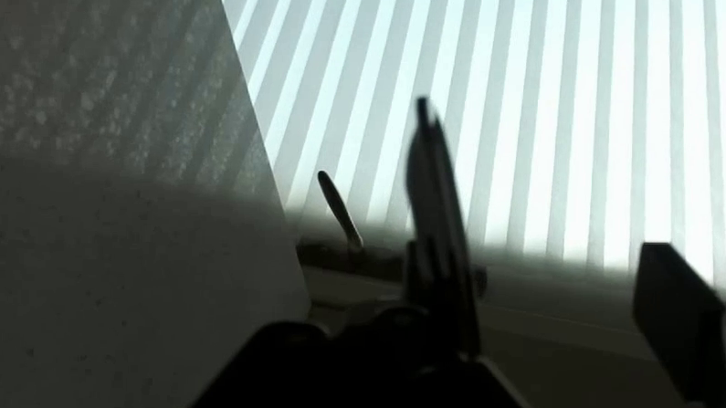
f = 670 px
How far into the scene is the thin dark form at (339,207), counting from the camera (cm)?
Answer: Depth: 81.1cm.
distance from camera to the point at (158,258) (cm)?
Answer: Depth: 32.1cm.
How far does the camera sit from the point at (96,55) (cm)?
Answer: 23.7cm.
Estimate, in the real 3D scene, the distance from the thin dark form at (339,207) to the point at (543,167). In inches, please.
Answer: It comes to 11.1in.
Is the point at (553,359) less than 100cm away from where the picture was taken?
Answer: Yes.
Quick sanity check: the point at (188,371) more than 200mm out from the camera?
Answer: Yes.
